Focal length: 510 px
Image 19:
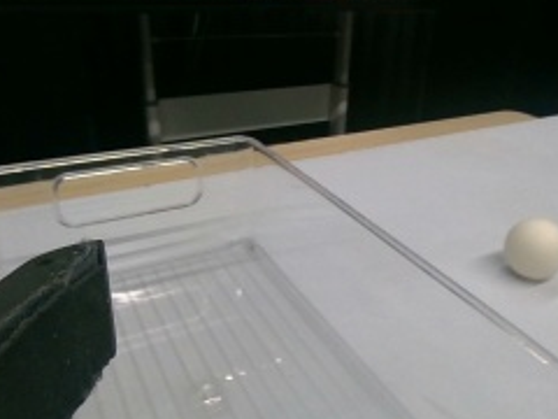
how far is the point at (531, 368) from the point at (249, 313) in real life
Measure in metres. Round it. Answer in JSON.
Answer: {"value_m": 0.17}
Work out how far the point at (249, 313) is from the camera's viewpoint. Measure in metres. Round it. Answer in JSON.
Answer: {"value_m": 0.30}
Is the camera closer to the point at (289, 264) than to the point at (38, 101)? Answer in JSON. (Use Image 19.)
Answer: {"value": true}
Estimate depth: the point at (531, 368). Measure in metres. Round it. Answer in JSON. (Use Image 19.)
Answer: {"value_m": 0.16}
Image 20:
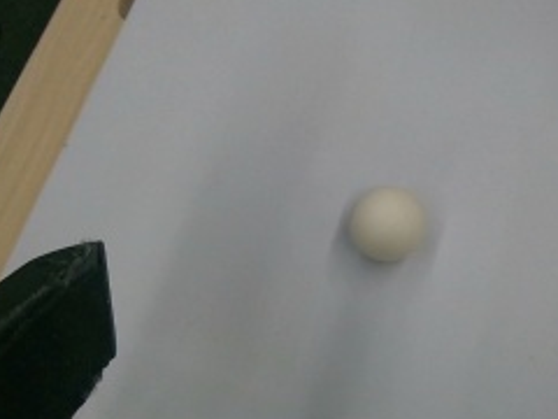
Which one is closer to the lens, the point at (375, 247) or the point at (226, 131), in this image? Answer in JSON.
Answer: {"value": "point at (375, 247)"}
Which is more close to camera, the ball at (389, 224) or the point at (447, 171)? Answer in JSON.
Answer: {"value": "ball at (389, 224)"}
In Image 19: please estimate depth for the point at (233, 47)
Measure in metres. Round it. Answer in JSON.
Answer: {"value_m": 1.90}
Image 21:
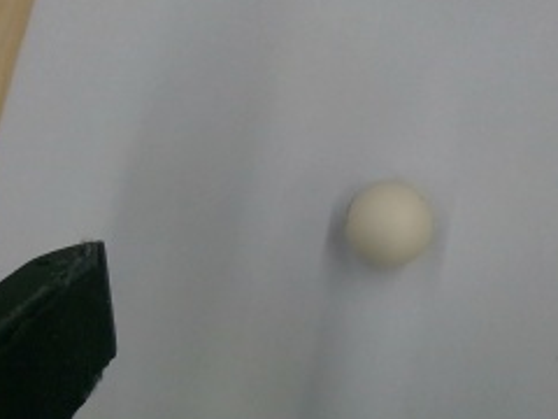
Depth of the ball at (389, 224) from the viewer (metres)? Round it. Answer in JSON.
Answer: {"value_m": 0.22}
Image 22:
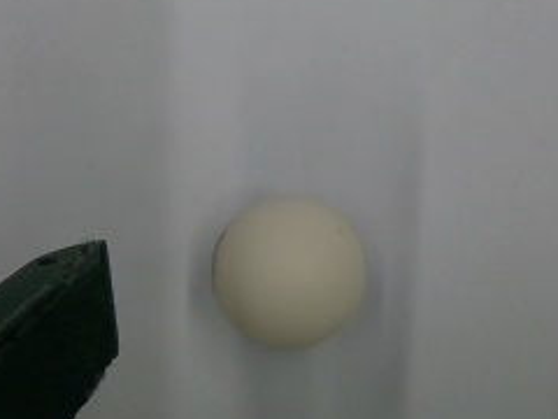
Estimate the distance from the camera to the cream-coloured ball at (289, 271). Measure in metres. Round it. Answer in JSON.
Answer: {"value_m": 0.12}
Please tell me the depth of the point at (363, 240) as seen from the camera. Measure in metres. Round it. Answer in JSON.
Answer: {"value_m": 0.15}
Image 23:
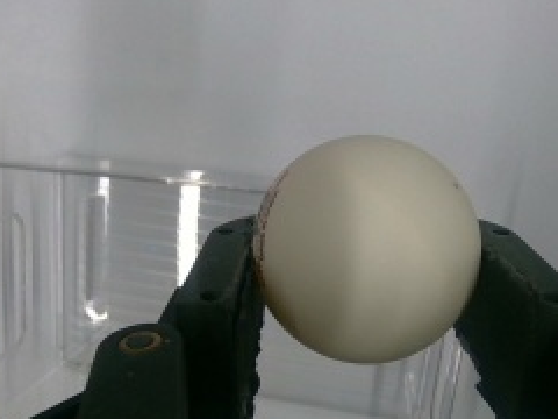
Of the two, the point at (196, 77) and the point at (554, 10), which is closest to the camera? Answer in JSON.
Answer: {"value": "point at (554, 10)"}
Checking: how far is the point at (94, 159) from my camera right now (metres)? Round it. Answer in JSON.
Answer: {"value_m": 0.34}
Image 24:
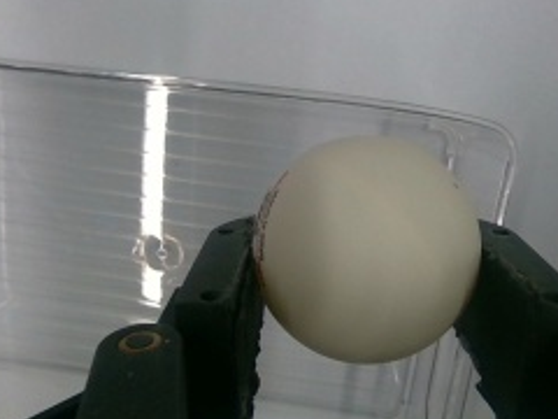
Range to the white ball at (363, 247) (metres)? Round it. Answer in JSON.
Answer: {"value_m": 0.07}
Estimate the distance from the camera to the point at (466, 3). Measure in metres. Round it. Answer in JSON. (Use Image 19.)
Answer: {"value_m": 1.24}
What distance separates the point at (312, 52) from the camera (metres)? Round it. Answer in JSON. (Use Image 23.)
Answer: {"value_m": 0.30}
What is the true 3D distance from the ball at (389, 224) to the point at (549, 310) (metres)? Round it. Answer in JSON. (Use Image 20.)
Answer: {"value_m": 0.10}
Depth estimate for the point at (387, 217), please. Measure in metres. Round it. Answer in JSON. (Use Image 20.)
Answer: {"value_m": 0.25}
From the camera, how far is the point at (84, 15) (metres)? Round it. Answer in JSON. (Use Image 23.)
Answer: {"value_m": 0.32}
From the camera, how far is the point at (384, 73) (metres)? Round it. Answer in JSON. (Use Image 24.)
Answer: {"value_m": 0.22}
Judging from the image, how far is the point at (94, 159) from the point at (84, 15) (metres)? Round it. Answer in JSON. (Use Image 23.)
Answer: {"value_m": 0.09}
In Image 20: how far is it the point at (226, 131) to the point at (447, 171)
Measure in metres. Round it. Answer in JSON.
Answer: {"value_m": 0.15}
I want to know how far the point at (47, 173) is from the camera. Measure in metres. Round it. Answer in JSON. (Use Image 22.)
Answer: {"value_m": 0.16}
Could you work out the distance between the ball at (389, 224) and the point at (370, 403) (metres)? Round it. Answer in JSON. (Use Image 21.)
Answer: {"value_m": 0.09}
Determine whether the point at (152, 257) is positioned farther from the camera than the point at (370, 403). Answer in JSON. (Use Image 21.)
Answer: {"value": true}
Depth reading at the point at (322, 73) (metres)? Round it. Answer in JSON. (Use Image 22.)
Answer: {"value_m": 0.15}
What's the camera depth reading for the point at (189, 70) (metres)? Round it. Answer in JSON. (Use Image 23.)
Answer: {"value_m": 0.31}
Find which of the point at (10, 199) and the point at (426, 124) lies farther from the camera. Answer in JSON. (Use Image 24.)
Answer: {"value": "point at (10, 199)"}
